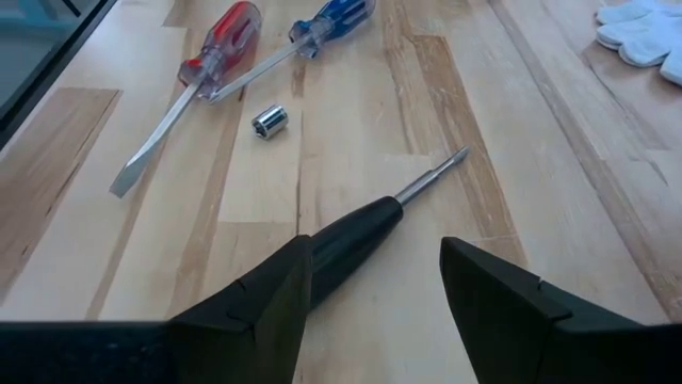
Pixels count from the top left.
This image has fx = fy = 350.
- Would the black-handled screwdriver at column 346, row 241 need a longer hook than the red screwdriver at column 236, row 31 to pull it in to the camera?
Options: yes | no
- no
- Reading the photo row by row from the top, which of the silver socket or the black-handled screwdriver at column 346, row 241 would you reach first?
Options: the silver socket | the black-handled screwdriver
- the silver socket
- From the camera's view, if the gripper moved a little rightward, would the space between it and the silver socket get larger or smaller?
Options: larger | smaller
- larger
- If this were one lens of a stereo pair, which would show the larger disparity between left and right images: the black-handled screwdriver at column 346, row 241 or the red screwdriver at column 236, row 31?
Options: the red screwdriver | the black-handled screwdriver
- the black-handled screwdriver
